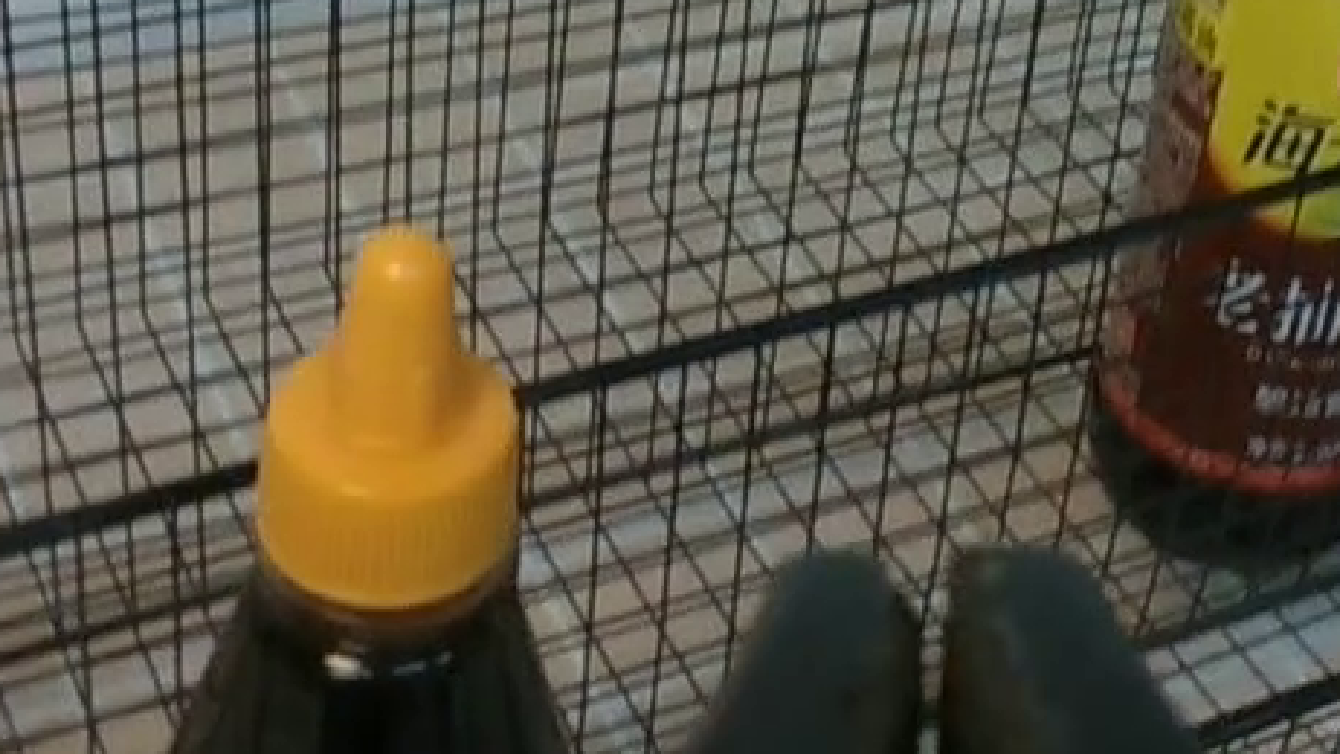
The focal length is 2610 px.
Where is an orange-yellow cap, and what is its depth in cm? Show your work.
Position in the image: (390, 450)
Edge pixels: (380, 611), (401, 226)
Apparent span = √((401 - 380)² + (611 - 226)²) = 386 px
Physical span ≈ 4.8 cm
Depth = focal length · physical span / apparent span = 2610 · 4.8 / 386 = 32.5 cm
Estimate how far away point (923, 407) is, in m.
0.606
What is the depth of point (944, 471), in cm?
59.2
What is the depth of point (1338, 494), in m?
0.516
